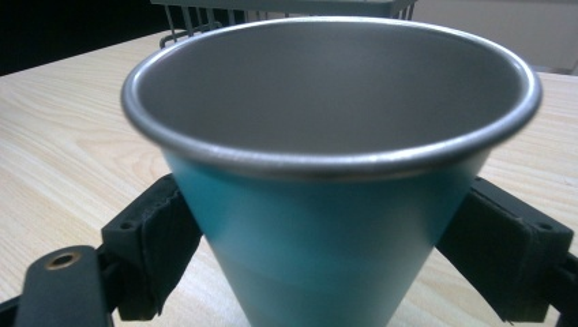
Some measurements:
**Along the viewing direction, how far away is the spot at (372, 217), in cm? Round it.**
5 centimetres

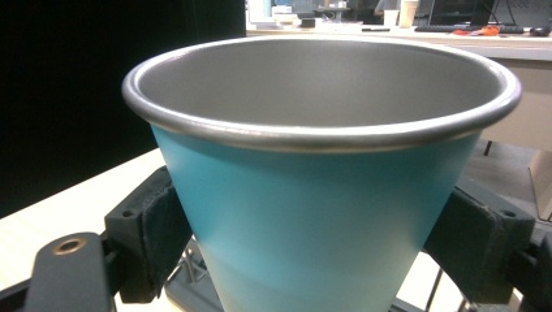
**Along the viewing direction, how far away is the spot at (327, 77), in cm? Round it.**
12 centimetres

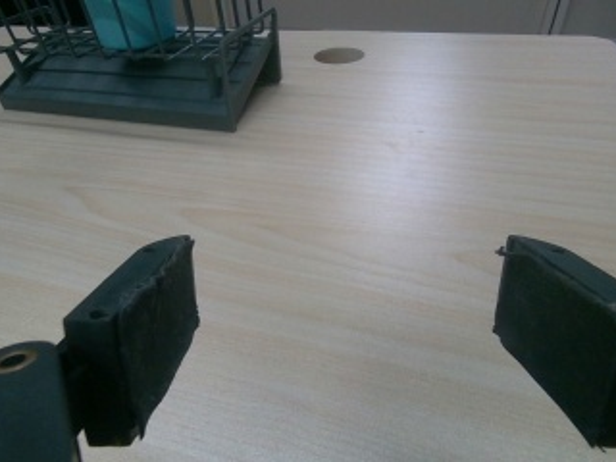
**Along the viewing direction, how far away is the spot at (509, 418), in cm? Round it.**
14 centimetres

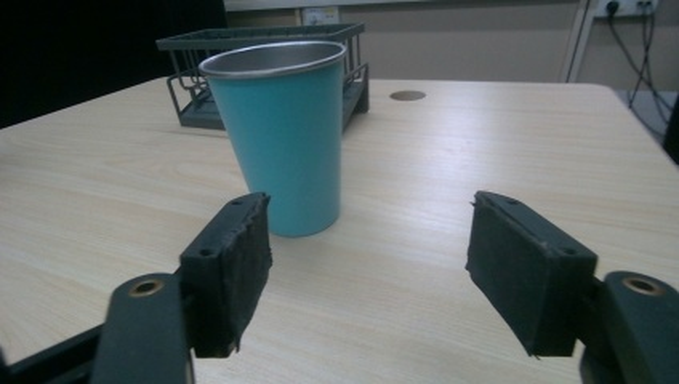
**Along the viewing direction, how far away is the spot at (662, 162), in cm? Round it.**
28 centimetres

